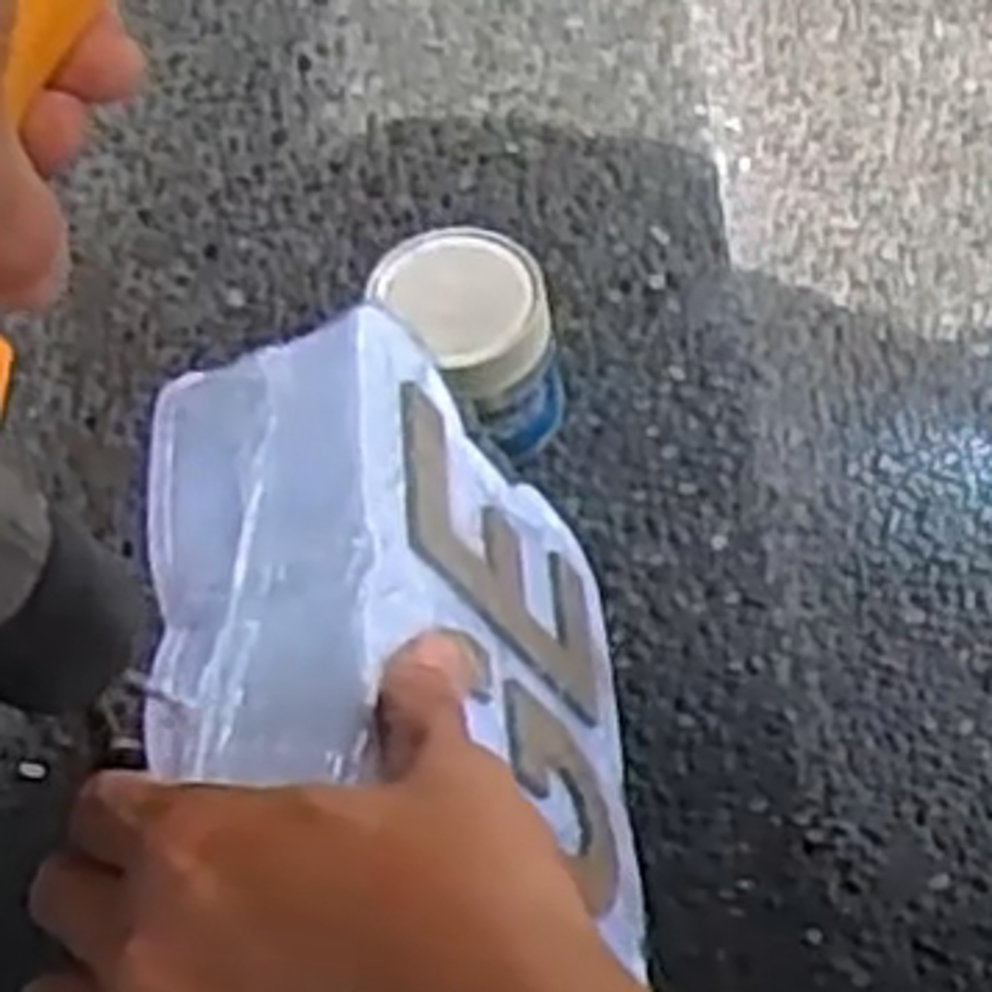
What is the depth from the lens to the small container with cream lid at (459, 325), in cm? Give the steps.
Edge pixels: (396, 245), (555, 434)
True size parallel to the image plane ≈ 9.3 cm
Apparent size = sqrt((555 - 396)^2 + (434 - 245)^2) = 247 px
Focal length ≈ 1880 px
Distance from the camera = focal length * true size / apparent size = 1880 * 9.3 / 247 = 70.8 cm
